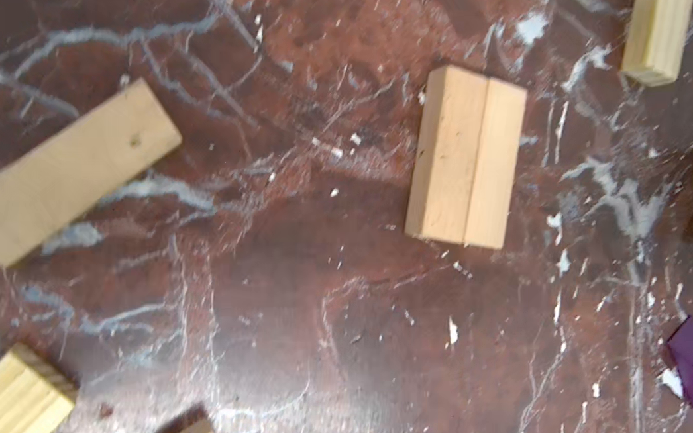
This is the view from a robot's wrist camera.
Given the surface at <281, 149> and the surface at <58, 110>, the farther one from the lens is the surface at <281, 149>.
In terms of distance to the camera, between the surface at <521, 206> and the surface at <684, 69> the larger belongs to the surface at <684, 69>.
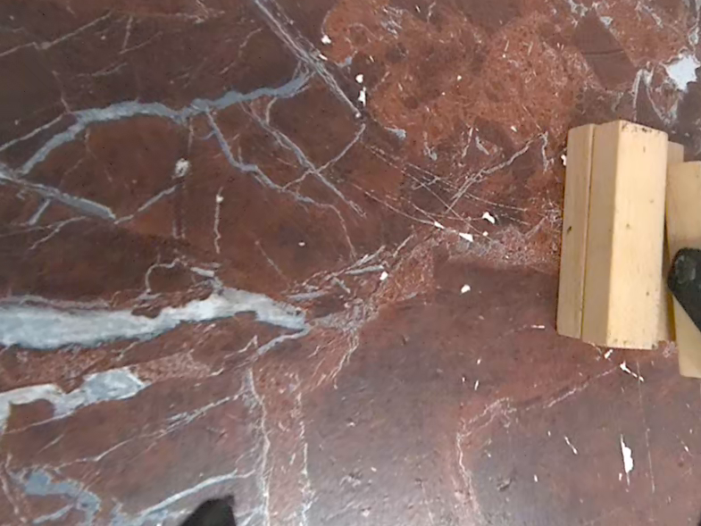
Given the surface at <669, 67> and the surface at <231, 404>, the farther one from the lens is the surface at <669, 67>.
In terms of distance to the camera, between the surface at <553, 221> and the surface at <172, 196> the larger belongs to the surface at <553, 221>.
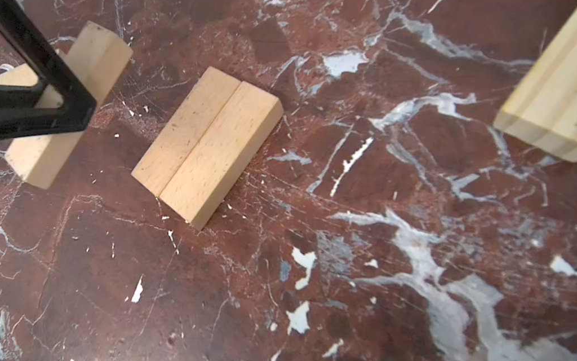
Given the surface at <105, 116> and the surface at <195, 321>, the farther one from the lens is the surface at <105, 116>.
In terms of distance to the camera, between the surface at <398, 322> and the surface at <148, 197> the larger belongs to the surface at <148, 197>.
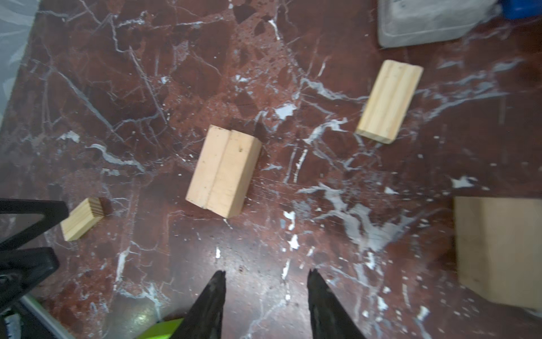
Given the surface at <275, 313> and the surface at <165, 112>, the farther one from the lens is the surface at <165, 112>.
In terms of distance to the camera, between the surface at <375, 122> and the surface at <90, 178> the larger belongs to the surface at <90, 178>.
